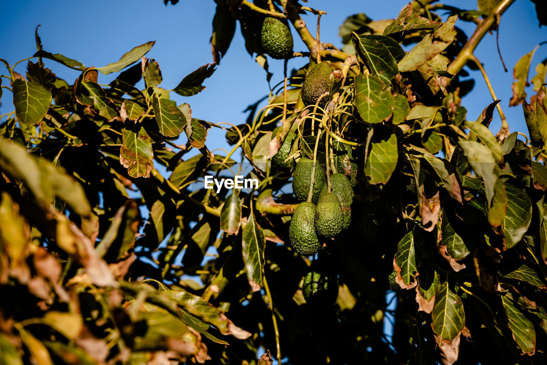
Edge to edge, how wide is the shadowed leaf near (30, 101), in mm? Roughly is fine. -> about 74 mm
Which is larger in absolute terms, the avocado near (304, 230) or the green leaf near (254, 253)? -> the green leaf
Compute the depth of the avocado cluster near (324, 210) in camera coordinates. (Unit: mm) Roughly is fine. -> about 841 mm
Camera-to-fruit stem near (313, 166) range, in mm? Roughly is fine. -> about 892 mm
Figure out the length of the fruit stem near (313, 166). (Unit: mm) Roughly is fine. -> about 145 mm
How long is the avocado cluster near (324, 210), as best you can tell, in mm? Roughly is fine. -> about 158 mm
